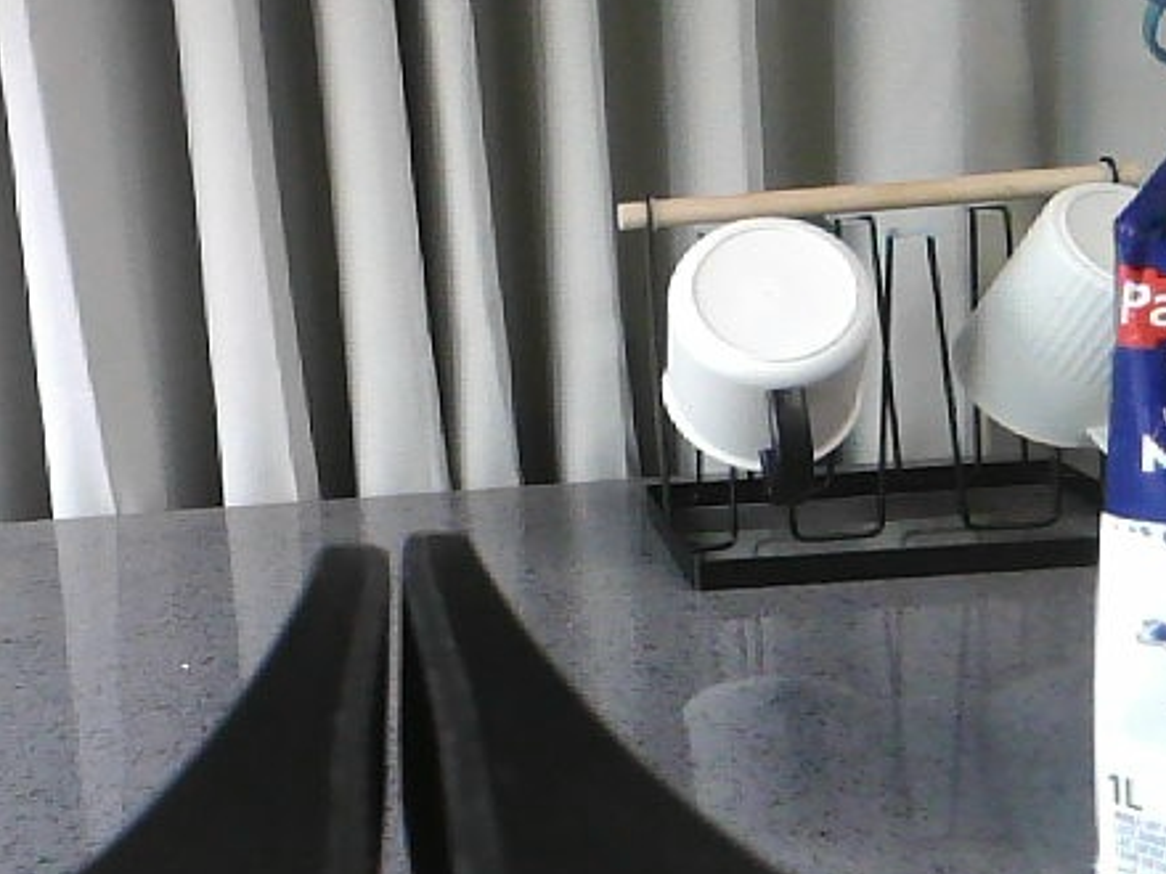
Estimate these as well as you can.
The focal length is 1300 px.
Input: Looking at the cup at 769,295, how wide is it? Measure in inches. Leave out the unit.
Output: 3.4
